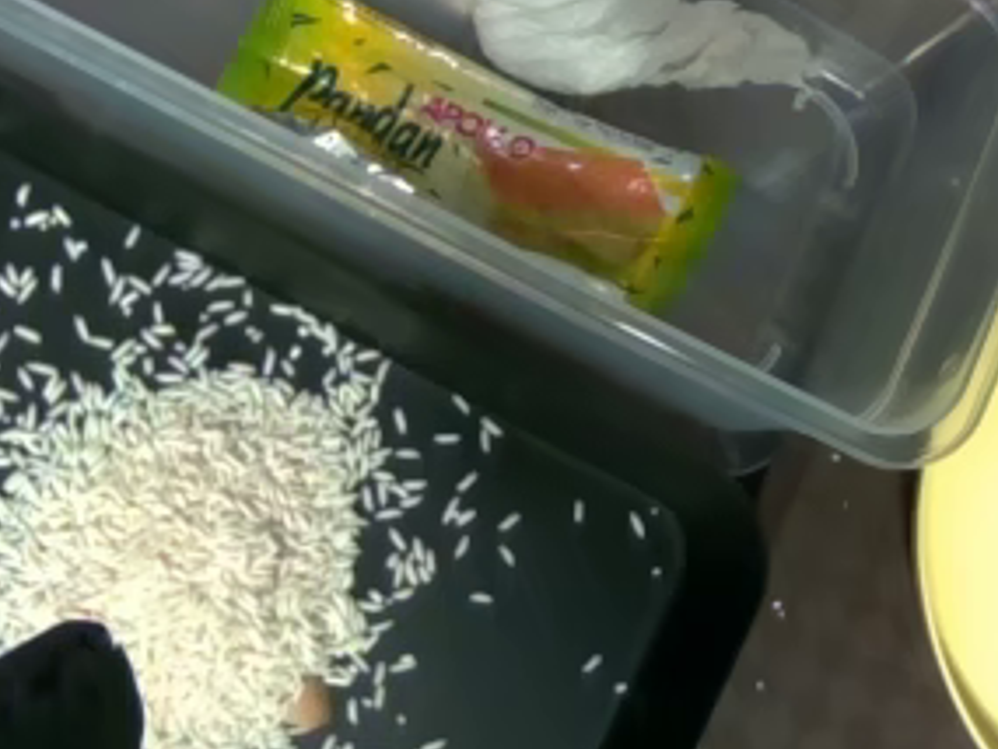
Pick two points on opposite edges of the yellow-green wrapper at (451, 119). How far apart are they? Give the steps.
Real size: about 13.3 cm
Edges: (258, 23), (705, 246)
Apparent size = sqrt((705 - 258)^2 + (246 - 23)^2) = 500 px
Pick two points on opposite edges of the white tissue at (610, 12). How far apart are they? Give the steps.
Real size: about 8.4 cm
Edges: (473, 8), (767, 18)
Apparent size = sqrt((767 - 473)^2 + (18 - 8)^2) = 294 px
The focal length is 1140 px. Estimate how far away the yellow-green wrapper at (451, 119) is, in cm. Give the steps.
Depth = focal length * real size / apparent size = 1140 * 13.3 / 500 = 30.3 cm
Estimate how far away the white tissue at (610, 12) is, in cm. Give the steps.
Depth = focal length * real size / apparent size = 1140 * 8.4 / 294 = 32.6 cm
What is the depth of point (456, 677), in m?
0.295
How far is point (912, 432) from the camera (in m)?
0.227
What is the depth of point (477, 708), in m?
0.295
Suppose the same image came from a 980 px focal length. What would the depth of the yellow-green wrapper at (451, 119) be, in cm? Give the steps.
Depth = focal length * real size / apparent size = 980 * 13.3 / 500 = 26.1 cm
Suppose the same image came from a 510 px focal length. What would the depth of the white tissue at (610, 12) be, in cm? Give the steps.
Depth = focal length * real size / apparent size = 510 * 8.4 / 294 = 14.6 cm
